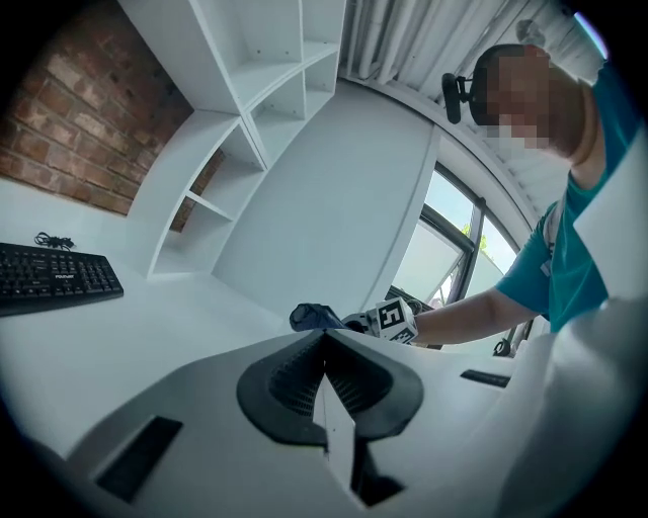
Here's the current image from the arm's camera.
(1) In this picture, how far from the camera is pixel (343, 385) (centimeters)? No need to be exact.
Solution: 8 cm.
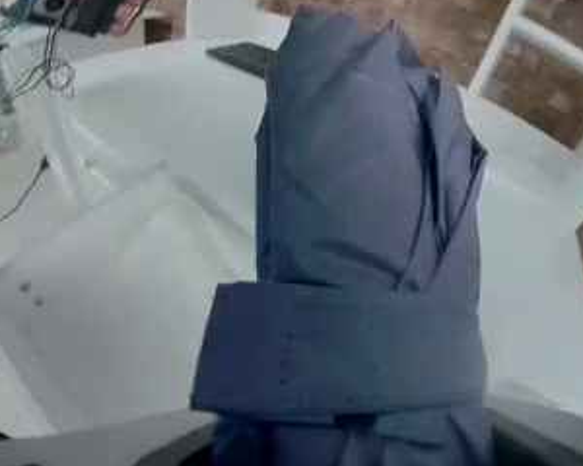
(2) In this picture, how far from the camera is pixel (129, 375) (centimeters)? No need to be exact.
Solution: 28 cm.
